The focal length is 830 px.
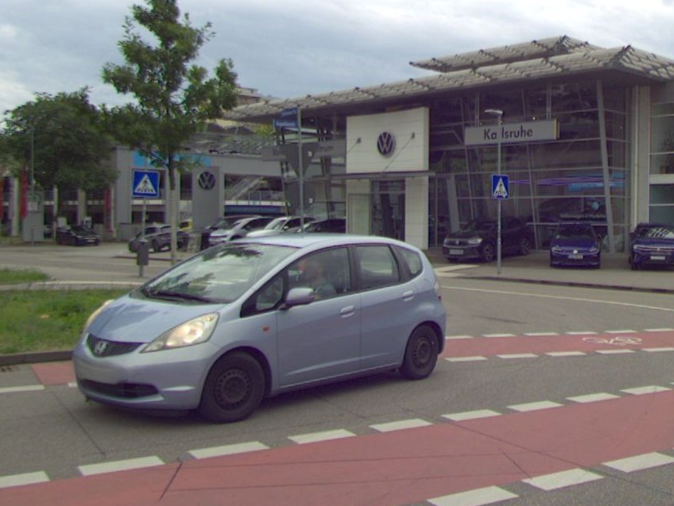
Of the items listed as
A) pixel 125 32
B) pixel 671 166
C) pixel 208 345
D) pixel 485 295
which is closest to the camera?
pixel 208 345

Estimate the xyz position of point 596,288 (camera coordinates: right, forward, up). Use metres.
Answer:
(6.94, 21.50, -0.93)

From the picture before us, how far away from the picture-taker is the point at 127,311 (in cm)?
738

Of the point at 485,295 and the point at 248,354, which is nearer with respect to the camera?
the point at 248,354

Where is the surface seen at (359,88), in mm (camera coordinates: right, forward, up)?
(1099, 36819, 7051)

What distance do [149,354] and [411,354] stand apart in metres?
2.87

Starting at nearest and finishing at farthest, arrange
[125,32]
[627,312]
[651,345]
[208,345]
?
[208,345] < [651,345] < [125,32] < [627,312]

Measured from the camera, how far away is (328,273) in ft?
29.8

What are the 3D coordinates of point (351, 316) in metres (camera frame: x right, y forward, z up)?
(0.16, 7.80, -0.57)

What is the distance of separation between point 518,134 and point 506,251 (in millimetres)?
4609

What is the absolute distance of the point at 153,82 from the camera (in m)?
14.2

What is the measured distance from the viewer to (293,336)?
7.28 m

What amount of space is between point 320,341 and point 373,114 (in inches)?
1277

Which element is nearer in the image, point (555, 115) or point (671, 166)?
point (671, 166)

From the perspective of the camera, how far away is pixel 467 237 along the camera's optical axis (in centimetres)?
3110

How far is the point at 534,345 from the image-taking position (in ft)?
35.7

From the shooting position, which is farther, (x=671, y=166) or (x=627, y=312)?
(x=671, y=166)

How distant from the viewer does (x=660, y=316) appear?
14.4m

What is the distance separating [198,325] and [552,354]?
5038 mm

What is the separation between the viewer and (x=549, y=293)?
1932 cm

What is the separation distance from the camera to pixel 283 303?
730cm

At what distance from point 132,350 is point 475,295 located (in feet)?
43.9

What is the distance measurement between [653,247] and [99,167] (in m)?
46.6
